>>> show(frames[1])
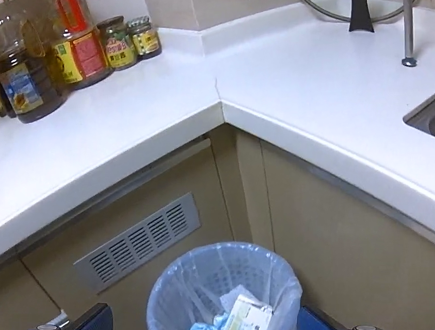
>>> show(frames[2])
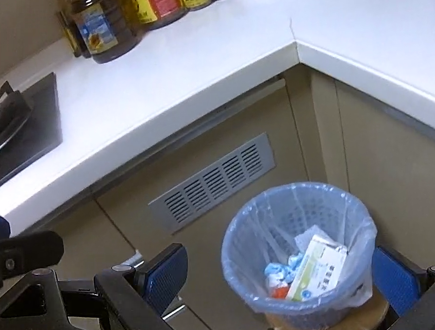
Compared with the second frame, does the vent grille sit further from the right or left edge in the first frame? Right
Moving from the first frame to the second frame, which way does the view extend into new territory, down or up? Down
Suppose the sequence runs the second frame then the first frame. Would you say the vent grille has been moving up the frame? No
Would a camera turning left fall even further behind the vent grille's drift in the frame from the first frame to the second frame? Yes
